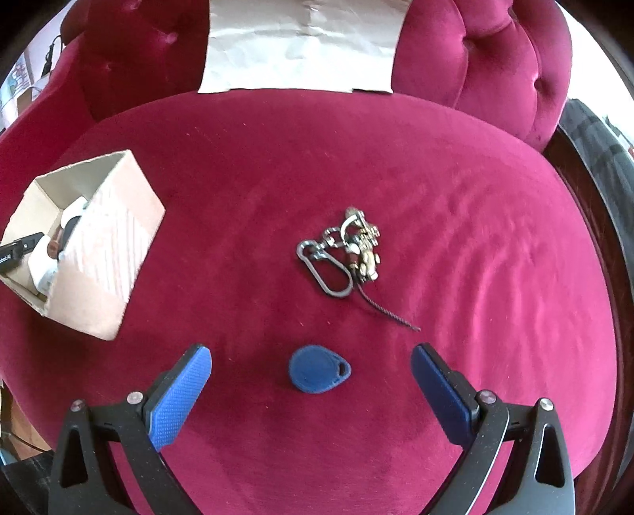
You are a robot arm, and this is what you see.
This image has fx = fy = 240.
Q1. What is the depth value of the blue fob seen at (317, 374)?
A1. Depth: 12.2 centimetres.

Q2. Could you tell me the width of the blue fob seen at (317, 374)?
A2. 3.4 centimetres wide.

